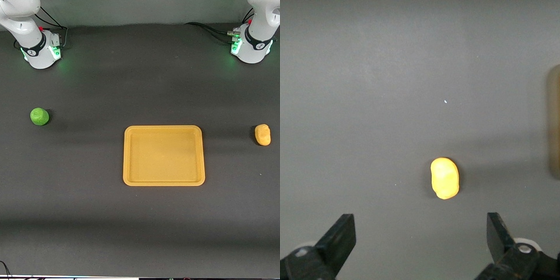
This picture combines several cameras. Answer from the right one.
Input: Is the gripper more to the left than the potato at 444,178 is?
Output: Yes.
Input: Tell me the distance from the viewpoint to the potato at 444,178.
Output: Seen from the camera, the potato at 444,178 lies at a depth of 472 mm.
